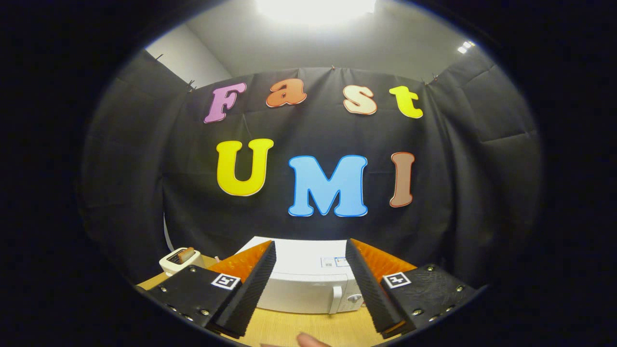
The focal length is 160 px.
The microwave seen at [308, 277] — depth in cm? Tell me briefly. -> Somewhere near 32 cm.
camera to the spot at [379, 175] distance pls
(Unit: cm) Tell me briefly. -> 65 cm, roughly.
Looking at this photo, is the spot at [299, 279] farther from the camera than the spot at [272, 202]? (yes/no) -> No
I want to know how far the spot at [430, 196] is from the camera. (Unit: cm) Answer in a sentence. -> It's roughly 64 cm from the lens.
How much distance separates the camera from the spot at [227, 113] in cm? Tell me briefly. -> 72 cm, roughly.
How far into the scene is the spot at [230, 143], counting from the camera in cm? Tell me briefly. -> About 69 cm from the camera.
